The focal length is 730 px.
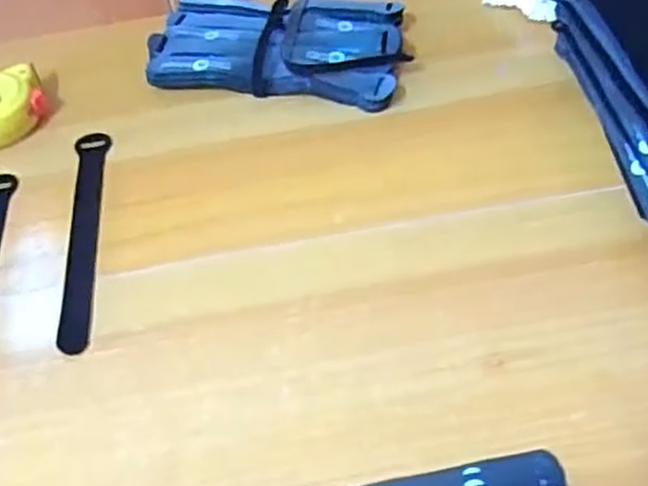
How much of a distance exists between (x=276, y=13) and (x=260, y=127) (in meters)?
0.105

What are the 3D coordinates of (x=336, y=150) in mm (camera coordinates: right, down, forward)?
(9, -72, 567)

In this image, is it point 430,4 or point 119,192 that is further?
point 430,4

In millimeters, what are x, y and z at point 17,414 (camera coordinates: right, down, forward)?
(-180, 100, 426)

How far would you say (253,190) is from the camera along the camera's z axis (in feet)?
1.791

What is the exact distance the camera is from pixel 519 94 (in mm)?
572

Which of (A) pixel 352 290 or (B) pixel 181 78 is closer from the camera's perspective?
(A) pixel 352 290

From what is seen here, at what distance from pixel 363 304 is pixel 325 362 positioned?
48mm

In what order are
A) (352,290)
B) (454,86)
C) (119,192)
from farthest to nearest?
(454,86), (119,192), (352,290)

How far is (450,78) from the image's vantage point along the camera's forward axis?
23.06 inches

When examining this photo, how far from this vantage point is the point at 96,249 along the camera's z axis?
49.6cm

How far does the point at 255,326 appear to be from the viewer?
0.465 m

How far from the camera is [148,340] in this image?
0.455 m

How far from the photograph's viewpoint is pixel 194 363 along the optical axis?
44.7cm

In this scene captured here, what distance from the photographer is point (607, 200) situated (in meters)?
0.486

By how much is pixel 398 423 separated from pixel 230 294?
141mm

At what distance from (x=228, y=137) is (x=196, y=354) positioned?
19.0 cm

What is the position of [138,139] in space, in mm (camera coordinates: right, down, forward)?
(-144, -80, 560)

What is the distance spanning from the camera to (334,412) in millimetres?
424

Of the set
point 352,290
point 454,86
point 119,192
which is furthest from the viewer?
point 454,86

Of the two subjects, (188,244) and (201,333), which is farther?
(188,244)

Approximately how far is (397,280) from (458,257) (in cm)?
4.3

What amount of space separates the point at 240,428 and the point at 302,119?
26.1cm
